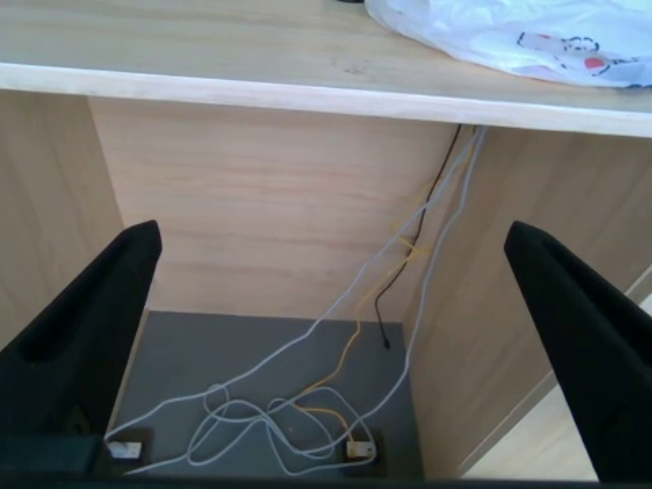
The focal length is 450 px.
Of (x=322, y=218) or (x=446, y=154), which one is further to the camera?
(x=322, y=218)

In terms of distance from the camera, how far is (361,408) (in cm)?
116.9

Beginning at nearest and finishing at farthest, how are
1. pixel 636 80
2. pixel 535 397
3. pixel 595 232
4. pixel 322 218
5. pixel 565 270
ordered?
pixel 565 270 → pixel 636 80 → pixel 595 232 → pixel 535 397 → pixel 322 218

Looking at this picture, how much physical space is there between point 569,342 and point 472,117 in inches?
10.10

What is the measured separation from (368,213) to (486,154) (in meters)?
0.292

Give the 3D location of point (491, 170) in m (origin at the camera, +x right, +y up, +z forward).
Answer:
(0.302, 0.134, 0.851)

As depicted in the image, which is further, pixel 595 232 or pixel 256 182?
pixel 256 182

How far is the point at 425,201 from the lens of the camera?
3.361ft

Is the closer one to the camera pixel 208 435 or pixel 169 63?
pixel 169 63

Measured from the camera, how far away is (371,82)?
323 millimetres

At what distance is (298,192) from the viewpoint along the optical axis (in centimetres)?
100.4

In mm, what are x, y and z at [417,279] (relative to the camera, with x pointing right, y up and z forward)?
(238, -92, 1196)

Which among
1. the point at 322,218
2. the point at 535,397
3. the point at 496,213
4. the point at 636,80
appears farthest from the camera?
the point at 322,218

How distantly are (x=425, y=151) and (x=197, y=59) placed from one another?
2.285 feet

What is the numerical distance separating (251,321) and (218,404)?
0.836 feet

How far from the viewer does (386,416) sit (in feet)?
3.818

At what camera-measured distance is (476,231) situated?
89.4 cm

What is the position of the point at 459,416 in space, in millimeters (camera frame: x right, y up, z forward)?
(269, -347, 921)

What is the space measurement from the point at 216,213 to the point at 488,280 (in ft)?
1.969

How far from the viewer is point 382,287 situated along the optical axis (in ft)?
4.009

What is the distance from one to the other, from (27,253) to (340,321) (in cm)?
84.5

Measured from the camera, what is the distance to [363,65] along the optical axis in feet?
1.120

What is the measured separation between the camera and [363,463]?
42.68 inches
